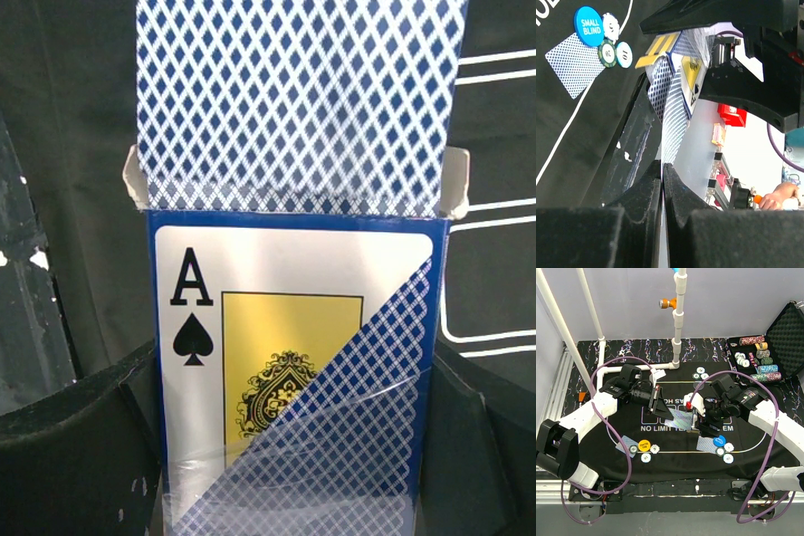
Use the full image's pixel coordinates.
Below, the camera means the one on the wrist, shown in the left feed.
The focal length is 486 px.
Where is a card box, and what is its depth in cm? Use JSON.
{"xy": [273, 335], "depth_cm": 10.9}
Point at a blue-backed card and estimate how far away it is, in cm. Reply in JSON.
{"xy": [302, 99], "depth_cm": 9.6}
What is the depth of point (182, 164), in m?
0.100
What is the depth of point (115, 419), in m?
0.096
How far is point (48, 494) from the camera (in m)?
0.071
